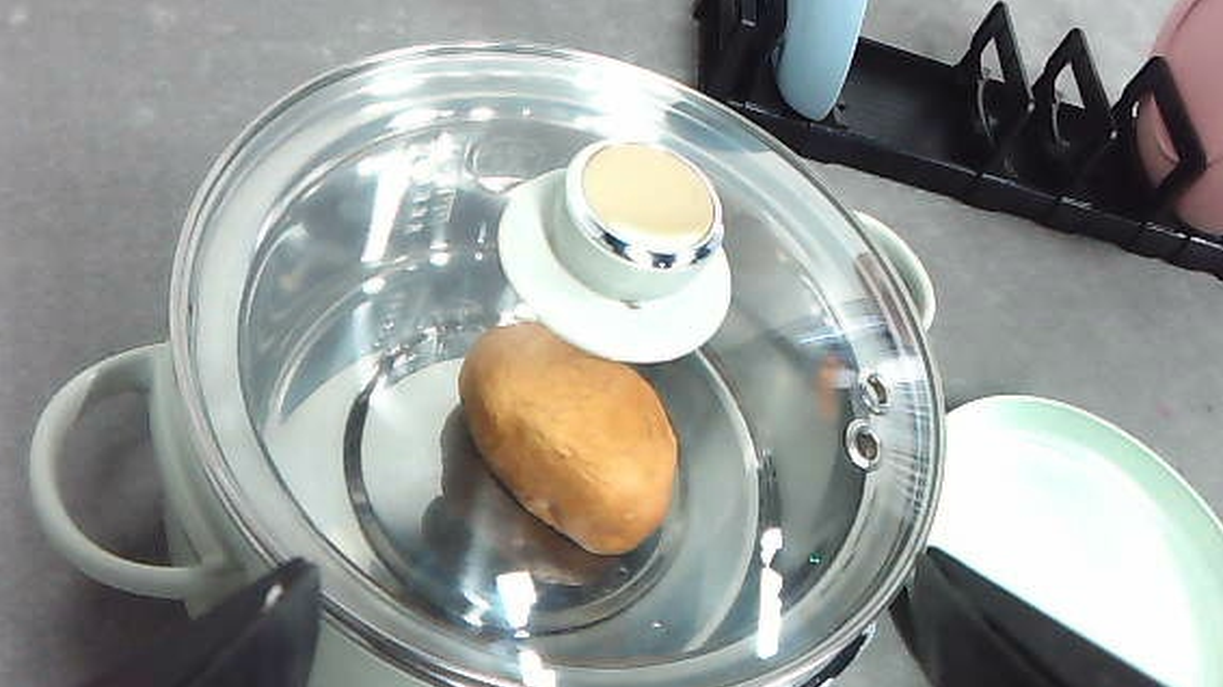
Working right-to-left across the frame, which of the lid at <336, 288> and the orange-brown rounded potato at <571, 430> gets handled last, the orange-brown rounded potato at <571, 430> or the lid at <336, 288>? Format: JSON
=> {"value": "the lid"}
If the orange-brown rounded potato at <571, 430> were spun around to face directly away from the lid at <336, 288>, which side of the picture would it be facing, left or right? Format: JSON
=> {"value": "right"}
